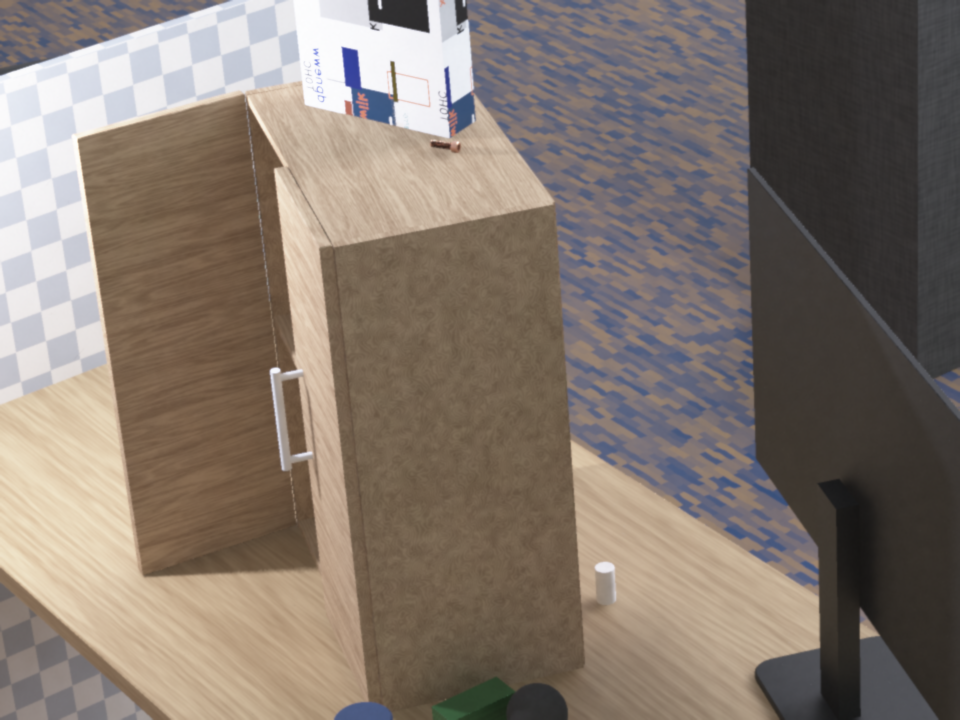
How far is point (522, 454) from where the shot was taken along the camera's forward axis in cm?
316.7

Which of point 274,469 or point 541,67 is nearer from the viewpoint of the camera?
point 274,469

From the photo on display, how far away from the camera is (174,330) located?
3.424 m

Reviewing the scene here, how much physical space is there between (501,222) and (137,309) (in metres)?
0.555

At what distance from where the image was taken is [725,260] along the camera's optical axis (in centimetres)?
608.2

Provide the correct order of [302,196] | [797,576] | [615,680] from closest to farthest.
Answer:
[302,196] < [615,680] < [797,576]

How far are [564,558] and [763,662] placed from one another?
25.5 cm

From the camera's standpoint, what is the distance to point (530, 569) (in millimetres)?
3239

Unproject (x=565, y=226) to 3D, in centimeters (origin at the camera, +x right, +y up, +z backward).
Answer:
(18.1, 28.3, -626.8)

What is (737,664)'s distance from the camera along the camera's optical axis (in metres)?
3.305

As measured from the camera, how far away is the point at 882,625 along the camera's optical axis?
3061 millimetres

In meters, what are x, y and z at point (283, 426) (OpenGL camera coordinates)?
(-0.217, -0.073, -3.271)

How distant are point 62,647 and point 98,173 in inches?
41.93

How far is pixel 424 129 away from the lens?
3210 millimetres

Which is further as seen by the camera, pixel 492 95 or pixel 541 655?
pixel 492 95

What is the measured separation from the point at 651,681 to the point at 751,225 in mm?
518

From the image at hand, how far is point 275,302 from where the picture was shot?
3465 millimetres
